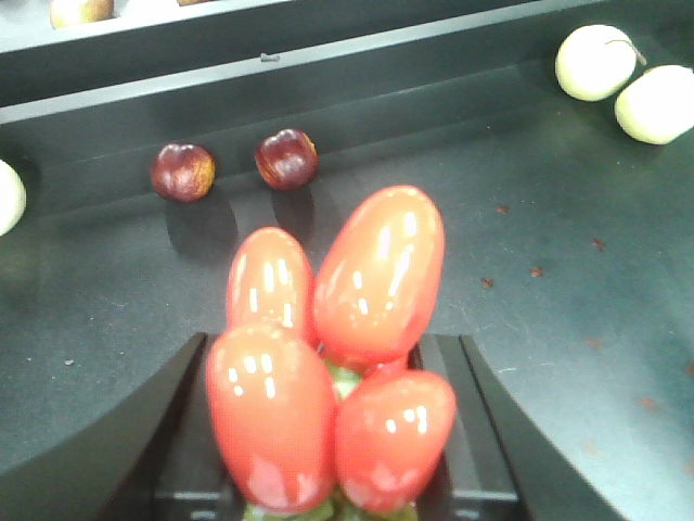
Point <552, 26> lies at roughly 0.67 meters from the camera.
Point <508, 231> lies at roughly 0.55 meters from the camera.
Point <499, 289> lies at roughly 0.51 meters from the camera.
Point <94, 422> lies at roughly 0.08 meters from the camera.
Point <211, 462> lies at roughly 0.08 meters from the camera.
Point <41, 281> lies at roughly 0.53 meters from the camera.
